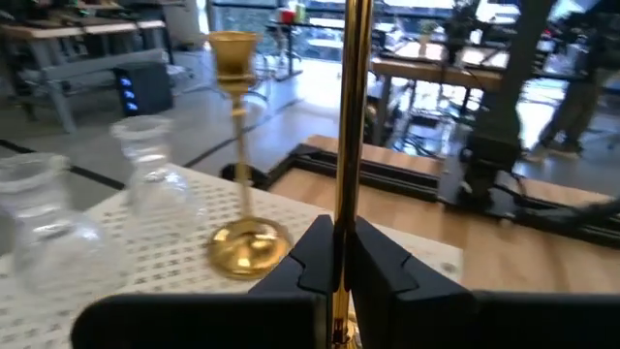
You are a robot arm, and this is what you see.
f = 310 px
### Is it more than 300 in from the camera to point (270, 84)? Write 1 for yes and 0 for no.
0

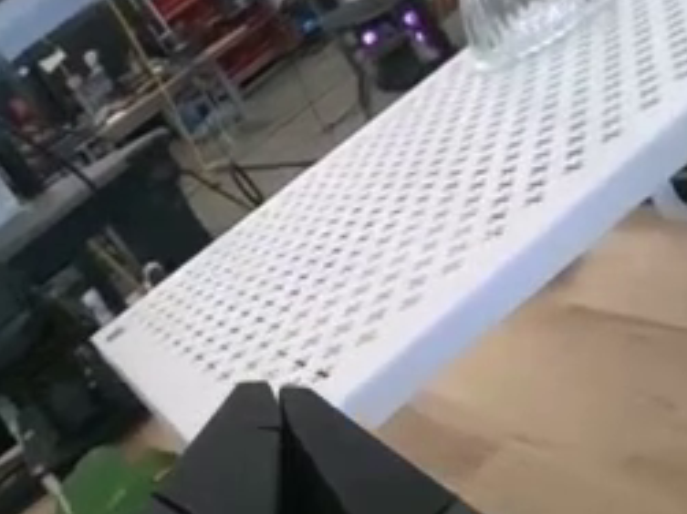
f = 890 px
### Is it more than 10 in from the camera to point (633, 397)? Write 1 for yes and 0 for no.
1

